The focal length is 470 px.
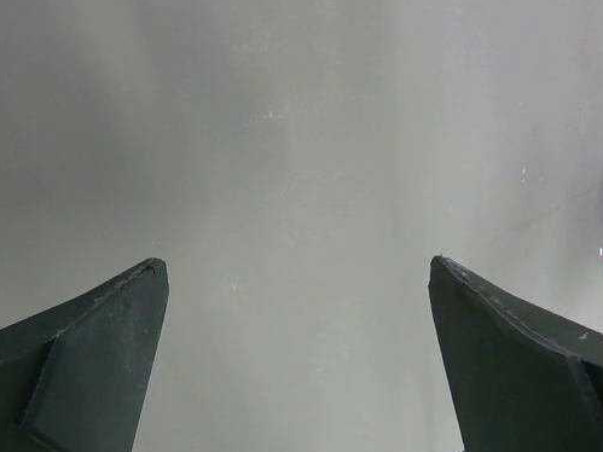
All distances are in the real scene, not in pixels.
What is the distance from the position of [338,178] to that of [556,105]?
161 mm

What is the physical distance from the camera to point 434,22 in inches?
8.81

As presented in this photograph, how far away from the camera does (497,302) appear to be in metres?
0.11

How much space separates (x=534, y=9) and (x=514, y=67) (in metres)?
0.03

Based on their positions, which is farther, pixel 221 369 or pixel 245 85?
pixel 221 369

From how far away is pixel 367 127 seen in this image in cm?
22.6

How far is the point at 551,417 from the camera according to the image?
0.08m

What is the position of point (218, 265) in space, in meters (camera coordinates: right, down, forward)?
(-0.038, 0.018, 0.213)

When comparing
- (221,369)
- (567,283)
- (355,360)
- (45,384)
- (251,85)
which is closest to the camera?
(45,384)

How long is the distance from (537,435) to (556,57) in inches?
10.21

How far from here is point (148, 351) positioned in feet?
0.43

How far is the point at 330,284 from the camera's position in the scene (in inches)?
9.84

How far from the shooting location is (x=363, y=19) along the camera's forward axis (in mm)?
205

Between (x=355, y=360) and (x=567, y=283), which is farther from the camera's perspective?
(x=567, y=283)

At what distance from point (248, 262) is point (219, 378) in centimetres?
6.3

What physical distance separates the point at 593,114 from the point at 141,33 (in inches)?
11.50

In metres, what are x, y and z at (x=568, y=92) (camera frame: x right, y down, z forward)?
(0.166, -0.083, 0.292)

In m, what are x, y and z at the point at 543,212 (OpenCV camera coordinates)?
(0.165, -0.010, 0.322)

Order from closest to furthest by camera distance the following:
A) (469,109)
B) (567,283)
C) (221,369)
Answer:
(221,369) → (469,109) → (567,283)

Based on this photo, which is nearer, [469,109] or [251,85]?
[251,85]

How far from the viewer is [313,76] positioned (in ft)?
0.67

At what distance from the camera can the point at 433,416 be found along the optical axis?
344mm

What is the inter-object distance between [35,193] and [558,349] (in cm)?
16.6
